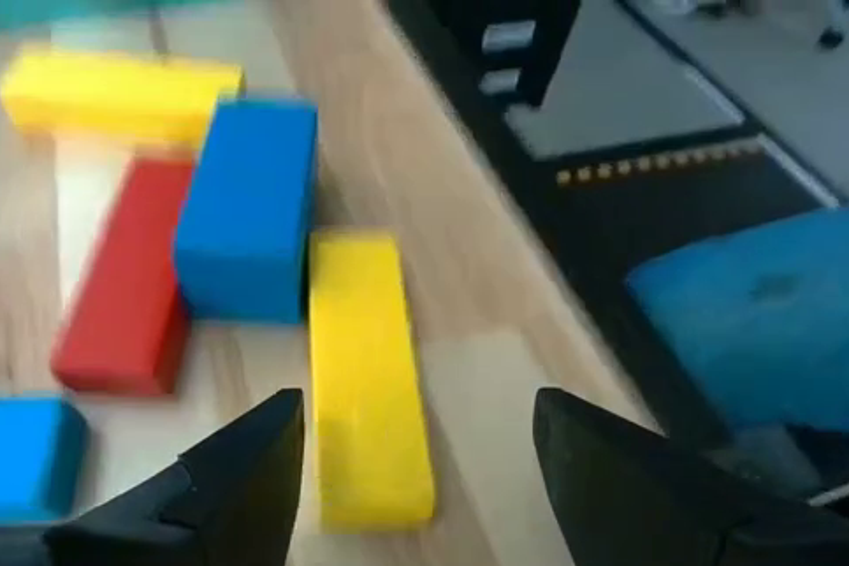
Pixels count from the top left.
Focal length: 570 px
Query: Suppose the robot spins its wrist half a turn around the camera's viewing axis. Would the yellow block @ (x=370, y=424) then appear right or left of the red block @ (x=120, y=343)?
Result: left
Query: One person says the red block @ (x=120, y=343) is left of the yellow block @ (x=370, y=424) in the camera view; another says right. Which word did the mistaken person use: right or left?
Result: right
